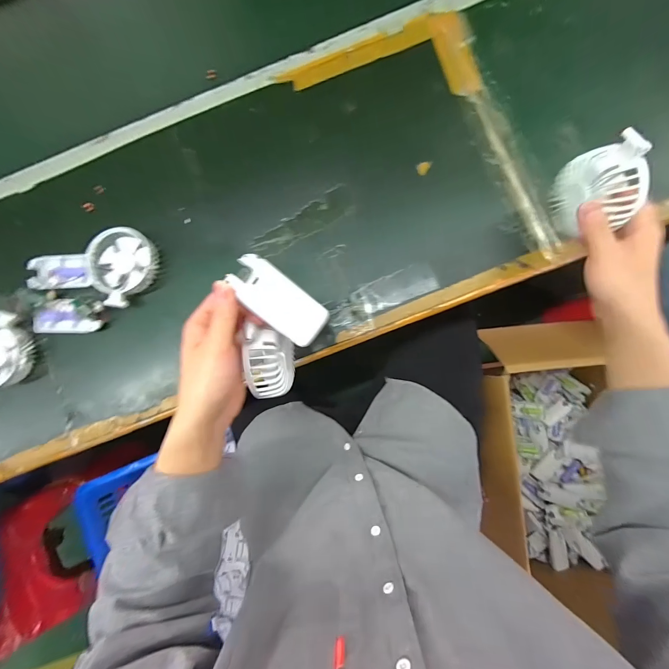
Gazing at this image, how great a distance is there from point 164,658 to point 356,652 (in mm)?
150

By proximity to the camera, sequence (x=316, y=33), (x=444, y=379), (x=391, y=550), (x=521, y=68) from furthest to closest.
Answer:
(x=316, y=33), (x=444, y=379), (x=521, y=68), (x=391, y=550)

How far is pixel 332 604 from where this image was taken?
0.304 m

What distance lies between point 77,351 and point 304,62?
548 millimetres

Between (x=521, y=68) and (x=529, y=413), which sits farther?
(x=529, y=413)

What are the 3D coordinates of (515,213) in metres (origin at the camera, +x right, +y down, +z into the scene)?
(0.249, -0.166, 0.421)

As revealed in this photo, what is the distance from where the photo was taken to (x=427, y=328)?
0.624 metres

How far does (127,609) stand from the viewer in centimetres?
26.9

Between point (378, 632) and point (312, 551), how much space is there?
0.118 m

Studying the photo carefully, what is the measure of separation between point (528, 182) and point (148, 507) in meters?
0.576

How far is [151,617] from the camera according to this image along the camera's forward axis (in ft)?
0.891

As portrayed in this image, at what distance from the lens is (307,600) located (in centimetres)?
31.4

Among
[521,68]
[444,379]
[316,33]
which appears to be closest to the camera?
[521,68]

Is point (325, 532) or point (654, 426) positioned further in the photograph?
point (325, 532)

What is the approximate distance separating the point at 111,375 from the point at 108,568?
0.995 feet

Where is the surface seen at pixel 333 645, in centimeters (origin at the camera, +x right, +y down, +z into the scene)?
(-0.1, 26.3, 26.0)

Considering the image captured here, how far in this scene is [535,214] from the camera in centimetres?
41.8

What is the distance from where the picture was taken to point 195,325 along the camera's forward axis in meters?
0.276

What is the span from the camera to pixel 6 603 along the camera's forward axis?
0.653 metres

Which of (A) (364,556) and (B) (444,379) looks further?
(B) (444,379)

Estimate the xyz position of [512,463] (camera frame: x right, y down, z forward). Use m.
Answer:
(0.331, 0.239, 0.571)

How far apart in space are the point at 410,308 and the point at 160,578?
1.286ft

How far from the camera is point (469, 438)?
483 mm
